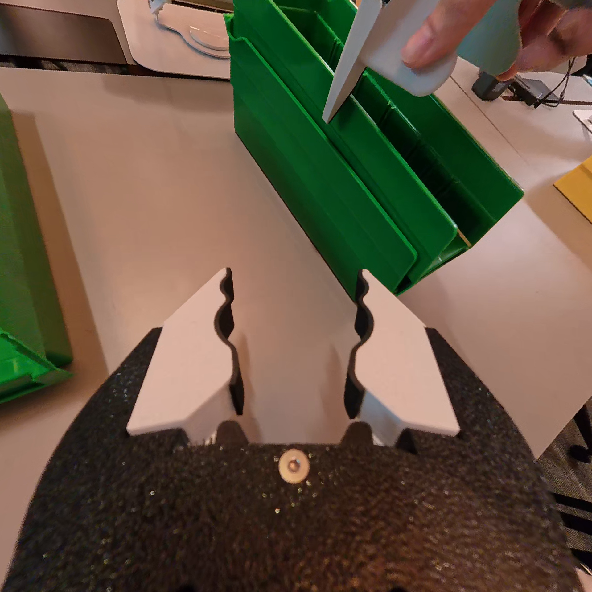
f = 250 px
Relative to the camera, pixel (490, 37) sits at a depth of 160 mm.
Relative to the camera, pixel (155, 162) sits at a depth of 265 mm.
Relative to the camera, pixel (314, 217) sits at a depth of 253 mm.
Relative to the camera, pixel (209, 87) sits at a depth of 337 mm.
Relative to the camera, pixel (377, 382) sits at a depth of 72 mm.
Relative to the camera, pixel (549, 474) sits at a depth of 1079 mm.
